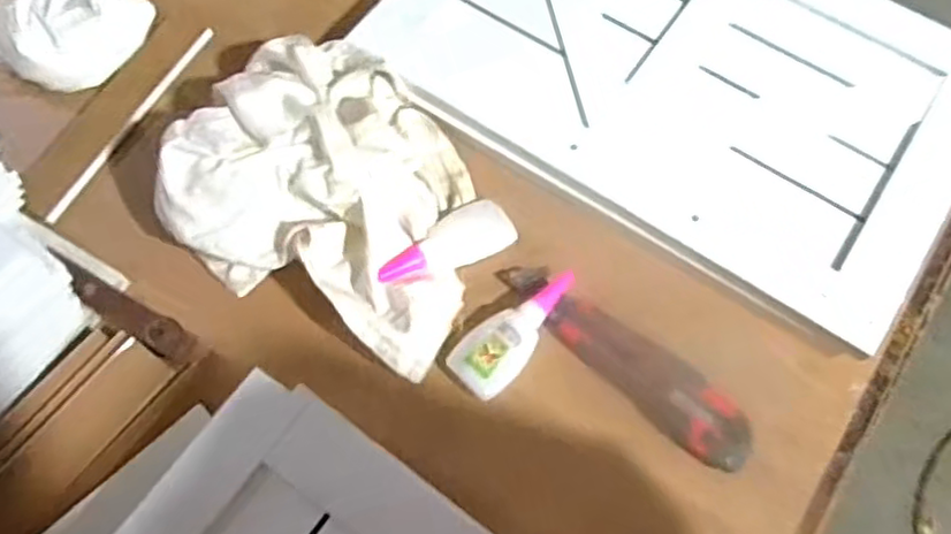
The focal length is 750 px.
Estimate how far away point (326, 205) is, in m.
0.471
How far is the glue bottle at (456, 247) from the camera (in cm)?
51.2
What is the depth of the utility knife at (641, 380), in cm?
48.8
